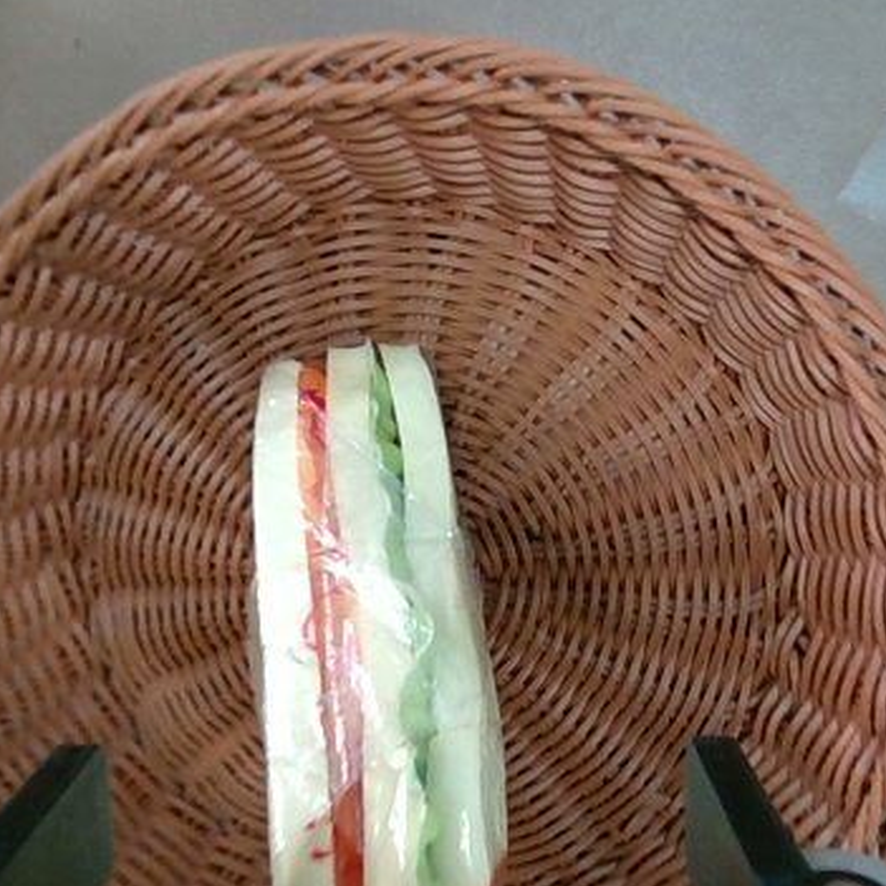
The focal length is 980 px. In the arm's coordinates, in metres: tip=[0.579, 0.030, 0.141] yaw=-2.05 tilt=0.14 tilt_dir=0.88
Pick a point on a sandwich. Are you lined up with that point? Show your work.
Sandwich: at (369, 675)
Spot straight below the gripper: (455, 571)
Offset right in the picture ≈ -0.016 m
Offset up in the picture ≈ -0.017 m
Picture right, in the arm's axes = (cos(yaw), sin(yaw)) = (cos(-2.05), sin(-2.05)) = (-0.461, -0.887)
Picture up, in the arm's axes = (-sin(yaw), cos(yaw)) = (0.887, -0.461)
Move = offset right · picture right + offset up · picture up = -0.016 · (-0.461, -0.887) + (-0.017) · (0.887, -0.461) = (-0.008, 0.022) m
New position = tip + move = (0.579, 0.030) + (-0.008, 0.022) = (0.571, 0.052) m
Length of the move = √((-0.008)² + 0.022²) = 0.023 m
Lined up (within 0.02 m)? 0.023 ≥ 0.02, so no
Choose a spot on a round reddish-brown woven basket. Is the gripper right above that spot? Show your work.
Round reddish-brown woven basket: at (710, 410)
Spot straight below the gripper: (455, 571)
Offset right in the picture ≈ 0.066 m
Offset up in the picture ≈ 0.031 m
Picture right, in the arm's axes = (cos(yaw), sin(yaw)) = (cos(-2.05), sin(-2.05)) = (-0.461, -0.887)
Picture up, in the arm's axes = (-sin(yaw), cos(yaw)) = (0.887, -0.461)
Move = offset right · picture right + offset up · picture up = 0.066 · (-0.461, -0.887) + 0.031 · (0.887, -0.461) = (-0.003, -0.073) m
New position = tip + move = (0.579, 0.030) + (-0.003, -0.073) = (0.576, -0.043) m
Length of the move = √((-0.003)² + (-0.073)²) = 0.073 m
Lined up (within 0.02 m)? 0.073 ≥ 0.02, so no
